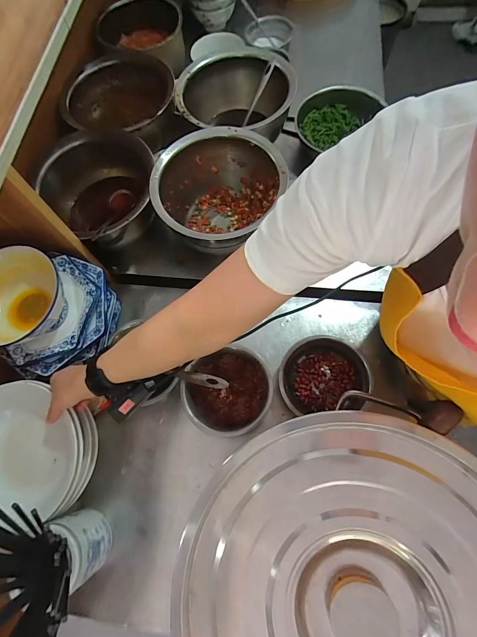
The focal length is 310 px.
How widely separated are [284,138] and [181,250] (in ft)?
1.355

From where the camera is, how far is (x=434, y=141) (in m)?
0.202

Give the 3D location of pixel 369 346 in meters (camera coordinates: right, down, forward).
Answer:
(0.258, 0.055, 0.632)

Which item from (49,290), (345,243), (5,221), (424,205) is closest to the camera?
(424,205)

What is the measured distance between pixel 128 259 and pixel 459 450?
687 millimetres

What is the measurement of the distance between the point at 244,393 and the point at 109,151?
1.979 feet

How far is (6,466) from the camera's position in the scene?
0.493 m

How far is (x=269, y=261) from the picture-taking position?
280 mm

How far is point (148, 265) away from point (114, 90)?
51.2 centimetres

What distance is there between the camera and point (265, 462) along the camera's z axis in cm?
34.3

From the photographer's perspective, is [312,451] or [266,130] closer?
[312,451]

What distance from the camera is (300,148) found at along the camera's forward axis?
0.833m

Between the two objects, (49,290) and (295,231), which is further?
(49,290)

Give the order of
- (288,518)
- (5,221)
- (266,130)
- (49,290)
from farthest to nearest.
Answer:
(266,130) > (49,290) > (5,221) > (288,518)

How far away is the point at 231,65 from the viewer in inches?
29.66

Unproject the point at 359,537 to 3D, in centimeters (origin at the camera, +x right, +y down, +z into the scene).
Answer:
(12.1, 22.0, 31.9)

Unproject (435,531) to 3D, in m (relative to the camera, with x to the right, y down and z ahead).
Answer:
(0.196, 0.213, 0.321)

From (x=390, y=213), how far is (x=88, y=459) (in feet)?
1.804

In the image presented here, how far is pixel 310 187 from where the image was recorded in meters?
0.244

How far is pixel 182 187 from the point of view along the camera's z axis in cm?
72.5

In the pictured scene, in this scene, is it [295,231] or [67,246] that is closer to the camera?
[295,231]

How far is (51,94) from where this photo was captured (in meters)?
0.644

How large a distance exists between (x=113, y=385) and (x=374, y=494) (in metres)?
0.334
